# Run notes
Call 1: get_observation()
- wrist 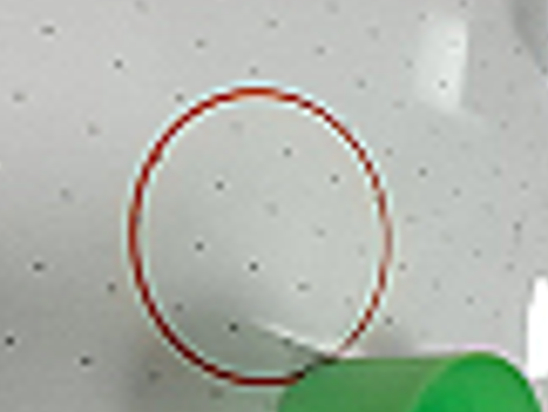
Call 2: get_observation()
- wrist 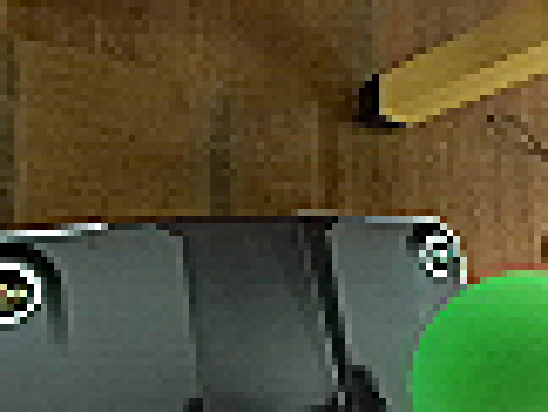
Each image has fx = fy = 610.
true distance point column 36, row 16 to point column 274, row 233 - 45.7 centimetres
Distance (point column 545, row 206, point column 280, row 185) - 69.3 centimetres
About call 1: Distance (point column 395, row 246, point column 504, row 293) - 8.5 centimetres
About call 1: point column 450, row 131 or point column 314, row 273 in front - point column 314, row 273
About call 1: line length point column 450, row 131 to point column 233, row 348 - 16.4 centimetres
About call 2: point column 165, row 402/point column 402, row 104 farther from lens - point column 402, row 104
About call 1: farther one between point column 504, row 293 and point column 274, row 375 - point column 504, row 293
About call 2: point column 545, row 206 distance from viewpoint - 136.6 centimetres
